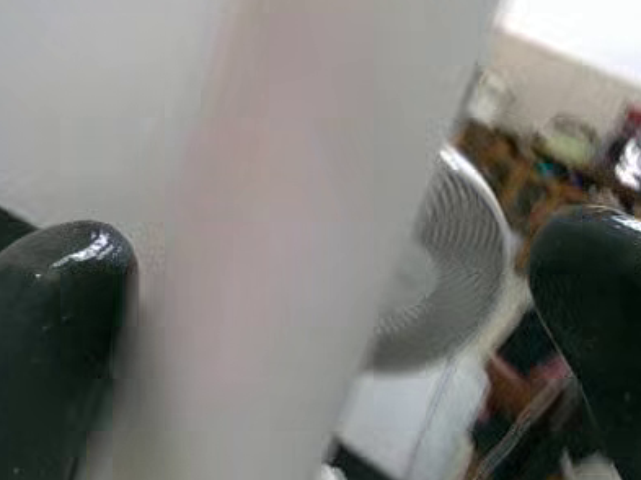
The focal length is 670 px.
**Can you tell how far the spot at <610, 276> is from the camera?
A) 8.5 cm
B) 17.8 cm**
A

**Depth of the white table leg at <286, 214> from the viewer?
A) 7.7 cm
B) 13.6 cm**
A

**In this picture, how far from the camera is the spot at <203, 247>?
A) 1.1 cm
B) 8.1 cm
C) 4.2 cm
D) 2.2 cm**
B

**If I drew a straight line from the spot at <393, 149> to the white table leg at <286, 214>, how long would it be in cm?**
1.5 cm

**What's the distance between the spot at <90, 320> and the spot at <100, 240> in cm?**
1.1 cm

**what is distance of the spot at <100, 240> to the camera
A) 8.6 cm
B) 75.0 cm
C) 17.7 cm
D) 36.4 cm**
A

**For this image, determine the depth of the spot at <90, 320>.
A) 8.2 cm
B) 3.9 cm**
A

